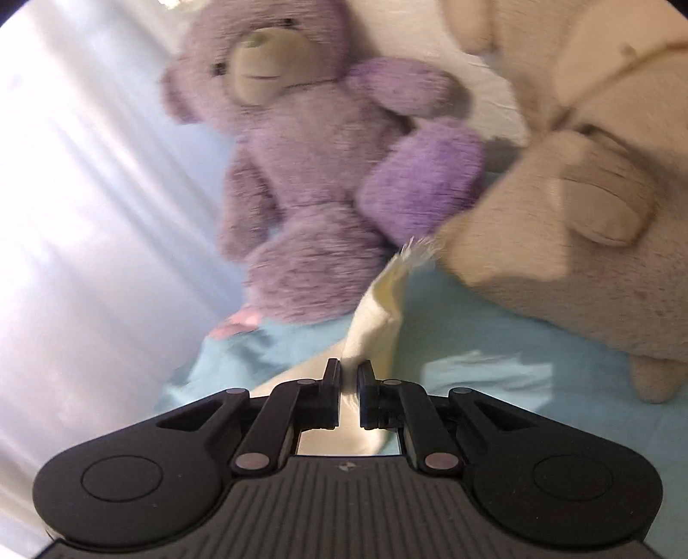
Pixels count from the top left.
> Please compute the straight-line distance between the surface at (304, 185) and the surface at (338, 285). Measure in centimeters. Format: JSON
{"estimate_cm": 11.9}
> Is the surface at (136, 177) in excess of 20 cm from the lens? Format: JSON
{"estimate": true}
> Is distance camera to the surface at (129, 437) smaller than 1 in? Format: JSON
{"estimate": false}
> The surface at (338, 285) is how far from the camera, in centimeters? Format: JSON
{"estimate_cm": 21.3}
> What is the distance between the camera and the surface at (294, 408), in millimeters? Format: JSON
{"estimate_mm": 80}
